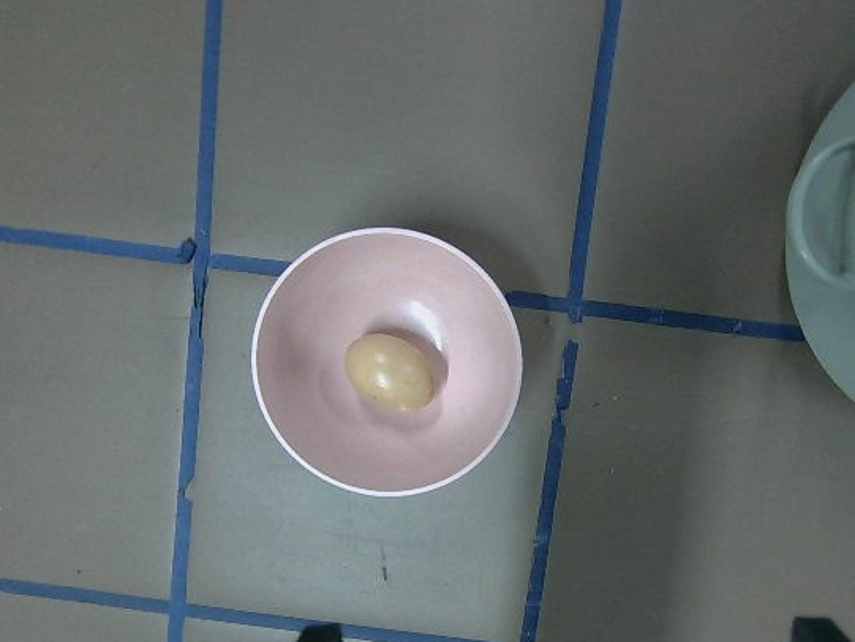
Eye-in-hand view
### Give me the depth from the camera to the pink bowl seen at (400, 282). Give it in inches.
17.7 in

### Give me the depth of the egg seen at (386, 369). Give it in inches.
17.1 in

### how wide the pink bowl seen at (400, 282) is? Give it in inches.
5.8 in

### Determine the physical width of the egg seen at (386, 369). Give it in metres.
0.041 m

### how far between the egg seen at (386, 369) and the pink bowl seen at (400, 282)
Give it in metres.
0.056 m

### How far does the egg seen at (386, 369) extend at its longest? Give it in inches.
2.3 in

